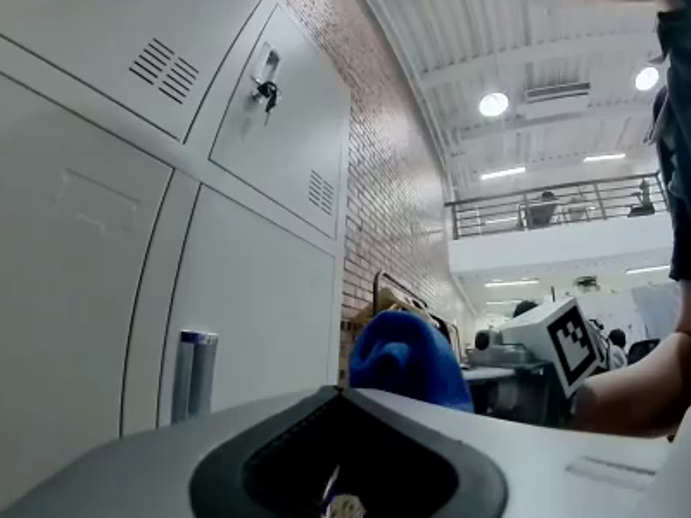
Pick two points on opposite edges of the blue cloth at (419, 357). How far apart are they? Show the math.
True size: about 6.8 cm
Opposite edges: (355, 344), (460, 366)
Size in the image = sqrt((460 - 355)^2 + (366 - 344)^2) = 107 px
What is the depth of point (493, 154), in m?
4.245
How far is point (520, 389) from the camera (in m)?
0.159
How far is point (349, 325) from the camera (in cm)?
133.1
